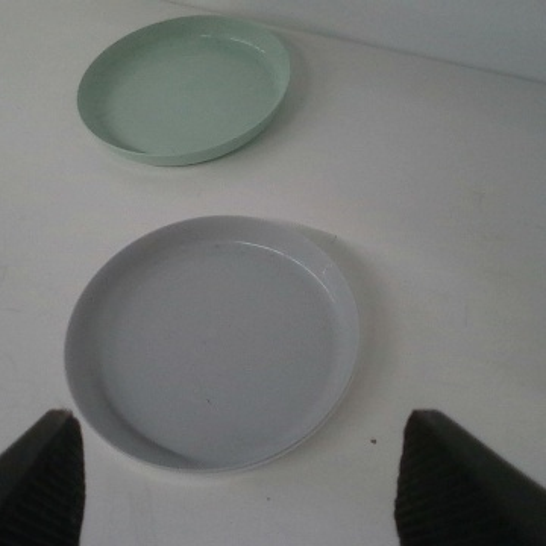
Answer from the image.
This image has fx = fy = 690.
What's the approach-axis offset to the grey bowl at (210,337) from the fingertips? Approx. 0.312m.
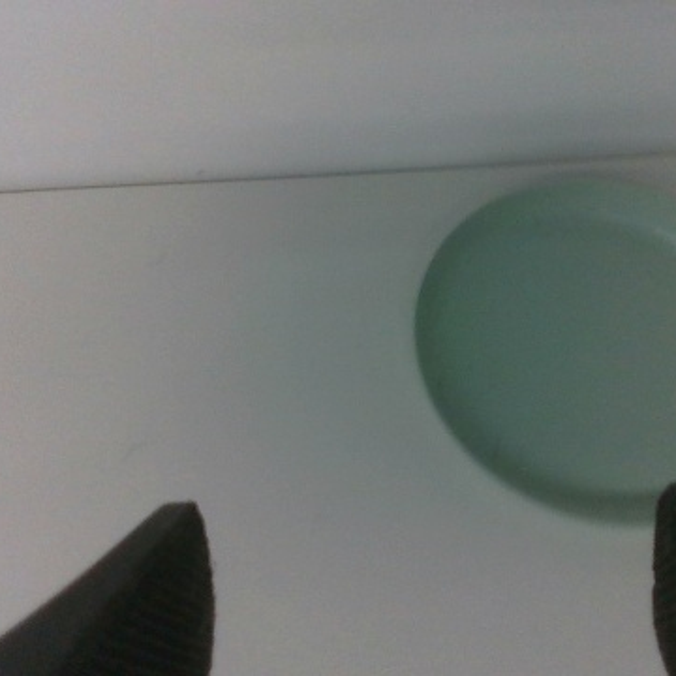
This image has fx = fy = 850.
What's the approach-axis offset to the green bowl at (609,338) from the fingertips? Approx. 0.308m.
